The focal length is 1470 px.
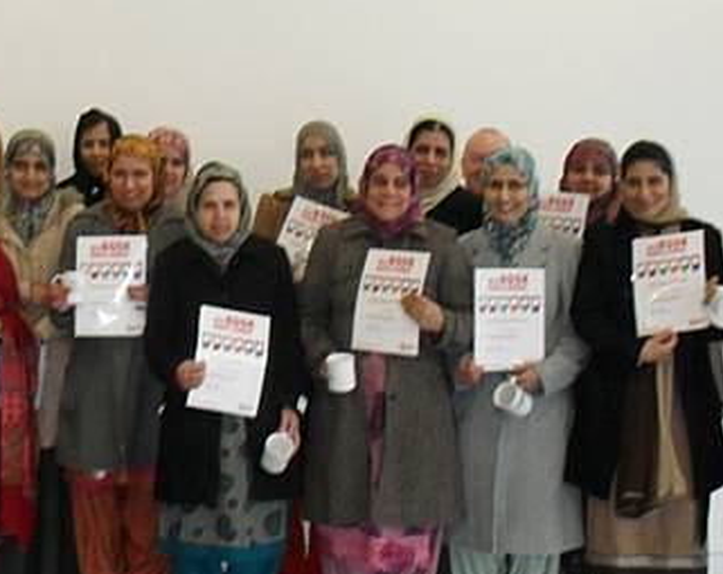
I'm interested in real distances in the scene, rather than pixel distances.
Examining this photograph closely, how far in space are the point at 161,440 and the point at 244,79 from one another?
2.14 meters

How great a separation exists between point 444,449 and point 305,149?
1.38 meters

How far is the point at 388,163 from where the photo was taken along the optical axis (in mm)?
4688

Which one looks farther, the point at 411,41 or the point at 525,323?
the point at 411,41

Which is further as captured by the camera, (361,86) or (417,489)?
(361,86)

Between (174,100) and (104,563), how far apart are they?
7.09 feet

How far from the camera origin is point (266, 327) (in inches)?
181

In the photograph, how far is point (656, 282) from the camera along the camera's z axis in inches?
182

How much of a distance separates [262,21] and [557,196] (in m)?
1.63

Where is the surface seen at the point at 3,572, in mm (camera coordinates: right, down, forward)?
(-1283, 1027, 5201)

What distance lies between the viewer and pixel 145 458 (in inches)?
194

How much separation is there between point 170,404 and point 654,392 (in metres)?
1.52

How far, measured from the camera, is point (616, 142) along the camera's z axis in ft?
21.2

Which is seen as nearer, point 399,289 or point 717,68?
point 399,289

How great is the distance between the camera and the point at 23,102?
617 centimetres

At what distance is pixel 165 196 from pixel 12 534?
4.41 feet

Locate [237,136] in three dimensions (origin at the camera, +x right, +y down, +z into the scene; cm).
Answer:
(-53, -65, 627)

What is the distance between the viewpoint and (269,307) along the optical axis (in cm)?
464

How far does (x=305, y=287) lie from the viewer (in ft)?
15.9

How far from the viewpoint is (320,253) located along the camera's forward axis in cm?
482

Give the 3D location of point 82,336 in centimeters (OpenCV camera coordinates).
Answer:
(-94, 17, 489)
